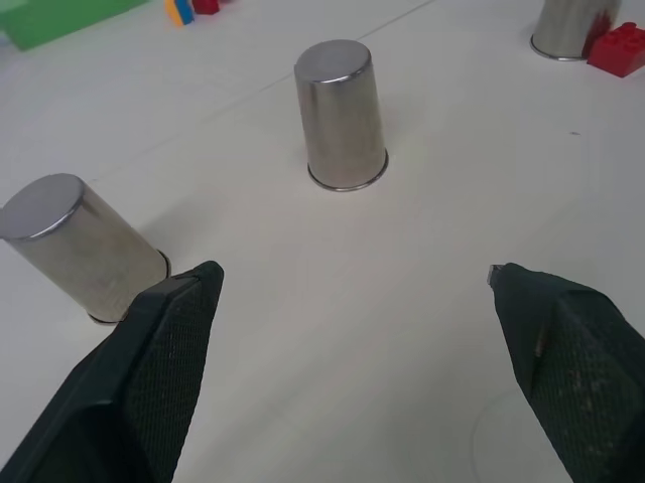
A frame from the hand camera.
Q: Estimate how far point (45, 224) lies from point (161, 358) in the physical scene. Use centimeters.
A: 16.6
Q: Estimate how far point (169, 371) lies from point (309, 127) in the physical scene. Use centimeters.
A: 20.7
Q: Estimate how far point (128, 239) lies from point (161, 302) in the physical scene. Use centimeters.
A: 17.7
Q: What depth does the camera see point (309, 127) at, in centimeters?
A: 25.2
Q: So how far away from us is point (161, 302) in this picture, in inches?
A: 2.8
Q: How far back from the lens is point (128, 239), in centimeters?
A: 22.8
